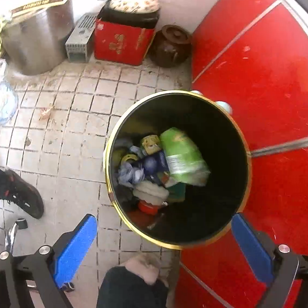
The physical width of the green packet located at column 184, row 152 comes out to 70 mm.
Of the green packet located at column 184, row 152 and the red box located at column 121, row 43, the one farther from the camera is the red box.
